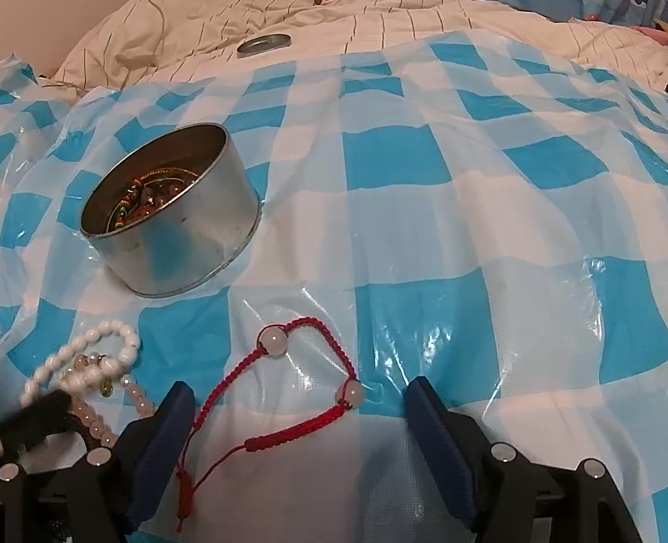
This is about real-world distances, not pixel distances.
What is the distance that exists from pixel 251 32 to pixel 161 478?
2.710 ft

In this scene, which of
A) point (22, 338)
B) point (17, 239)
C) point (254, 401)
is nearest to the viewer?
point (254, 401)

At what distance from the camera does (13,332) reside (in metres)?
0.154

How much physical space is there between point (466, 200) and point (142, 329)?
167mm

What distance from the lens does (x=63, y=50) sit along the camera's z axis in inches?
21.38

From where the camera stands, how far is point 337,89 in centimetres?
27.8

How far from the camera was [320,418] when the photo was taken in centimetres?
10.6

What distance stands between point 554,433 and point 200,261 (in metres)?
0.166

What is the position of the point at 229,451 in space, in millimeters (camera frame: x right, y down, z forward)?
(-35, 61, 101)

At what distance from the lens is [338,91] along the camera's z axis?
26.5cm

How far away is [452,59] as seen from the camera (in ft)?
1.007

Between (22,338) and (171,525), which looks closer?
(171,525)

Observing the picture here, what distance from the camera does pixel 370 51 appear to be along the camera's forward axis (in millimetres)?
430

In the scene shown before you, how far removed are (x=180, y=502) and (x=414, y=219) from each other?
146 millimetres

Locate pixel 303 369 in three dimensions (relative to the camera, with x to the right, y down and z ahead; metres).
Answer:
(-0.011, 0.035, 0.120)

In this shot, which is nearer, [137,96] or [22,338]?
[22,338]

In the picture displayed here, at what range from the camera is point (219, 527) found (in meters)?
0.081

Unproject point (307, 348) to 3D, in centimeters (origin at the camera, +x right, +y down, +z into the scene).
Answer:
(-1.0, 2.8, 12.5)

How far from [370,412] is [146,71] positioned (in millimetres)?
786

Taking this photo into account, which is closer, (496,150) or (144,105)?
(496,150)

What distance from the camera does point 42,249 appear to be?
188 millimetres

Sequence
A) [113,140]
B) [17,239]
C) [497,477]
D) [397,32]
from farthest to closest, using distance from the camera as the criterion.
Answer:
[397,32], [113,140], [17,239], [497,477]

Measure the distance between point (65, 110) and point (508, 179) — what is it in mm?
589
